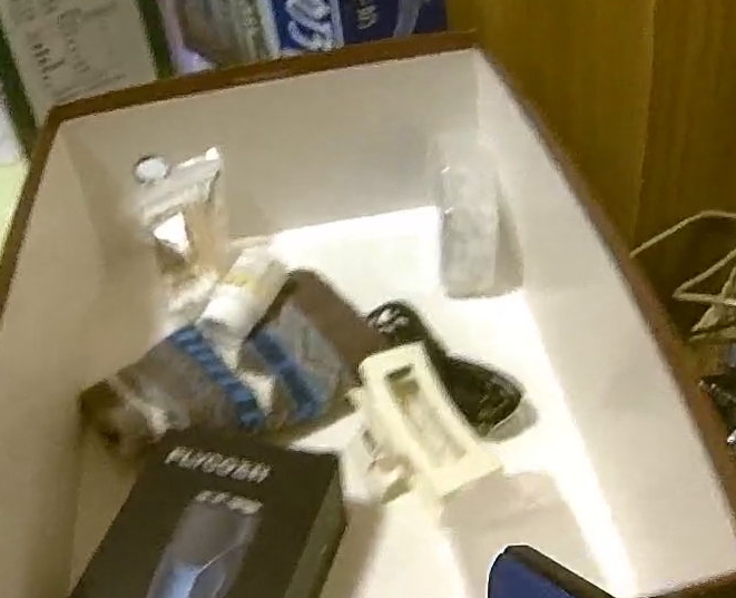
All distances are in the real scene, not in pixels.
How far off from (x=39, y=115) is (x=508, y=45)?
42.6 centimetres

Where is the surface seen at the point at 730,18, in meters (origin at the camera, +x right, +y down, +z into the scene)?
(0.378, -0.284, 0.762)

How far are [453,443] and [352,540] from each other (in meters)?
0.06

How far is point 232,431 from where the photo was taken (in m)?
0.37

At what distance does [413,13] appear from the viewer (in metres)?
0.54

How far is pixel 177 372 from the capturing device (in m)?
0.39

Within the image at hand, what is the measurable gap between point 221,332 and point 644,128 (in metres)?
0.58

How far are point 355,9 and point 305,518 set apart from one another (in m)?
0.35

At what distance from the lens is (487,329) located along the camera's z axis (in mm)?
442

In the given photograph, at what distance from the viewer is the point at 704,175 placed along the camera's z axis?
0.88m

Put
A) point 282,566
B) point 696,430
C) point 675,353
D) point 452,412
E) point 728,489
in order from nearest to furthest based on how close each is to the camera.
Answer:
point 728,489 < point 696,430 < point 675,353 < point 282,566 < point 452,412

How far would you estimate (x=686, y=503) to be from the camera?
10.06 inches

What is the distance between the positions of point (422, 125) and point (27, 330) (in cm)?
25.7

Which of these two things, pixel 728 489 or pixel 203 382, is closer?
pixel 728 489

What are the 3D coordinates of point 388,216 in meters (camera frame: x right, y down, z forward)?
(0.013, -0.051, 0.519)

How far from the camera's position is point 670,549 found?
270 mm

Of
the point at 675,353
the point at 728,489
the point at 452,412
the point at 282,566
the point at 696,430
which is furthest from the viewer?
the point at 452,412

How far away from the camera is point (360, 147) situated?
0.49 meters

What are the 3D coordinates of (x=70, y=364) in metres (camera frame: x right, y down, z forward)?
(-0.147, 0.032, 0.396)

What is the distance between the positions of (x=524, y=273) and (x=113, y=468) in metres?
0.24

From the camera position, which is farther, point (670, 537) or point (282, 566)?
point (282, 566)

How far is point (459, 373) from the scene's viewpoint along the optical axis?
39.3 centimetres

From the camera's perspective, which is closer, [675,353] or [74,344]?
[675,353]
